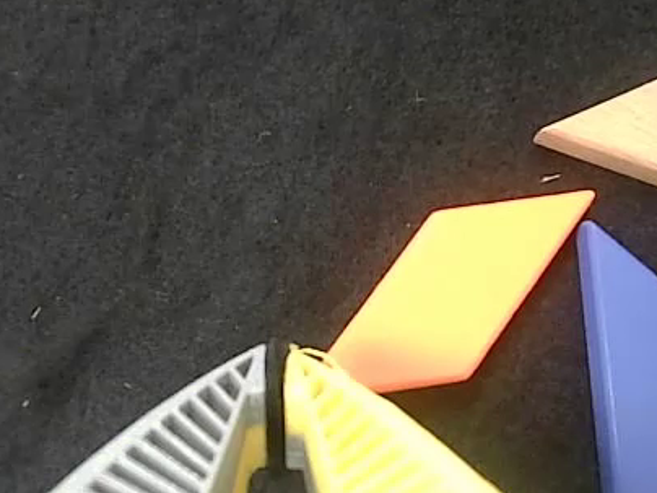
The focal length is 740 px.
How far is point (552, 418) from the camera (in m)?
0.150
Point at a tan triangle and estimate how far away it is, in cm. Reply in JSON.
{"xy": [656, 139], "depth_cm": 15.5}
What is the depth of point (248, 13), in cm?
17.4
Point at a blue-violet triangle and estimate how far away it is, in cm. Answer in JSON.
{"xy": [656, 371], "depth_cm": 14.3}
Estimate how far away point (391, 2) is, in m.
0.173
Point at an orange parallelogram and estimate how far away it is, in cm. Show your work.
Location: (461, 290)
Endpoints: (411, 239), (513, 314)
Size in pixels = sqrt((513 - 411)**2 + (314 - 239)**2) = 127 px
Real size ~ 2.5 cm
Depth = focal length * real size / size in pixels = 740 * 2.5 / 127 = 14.6 cm
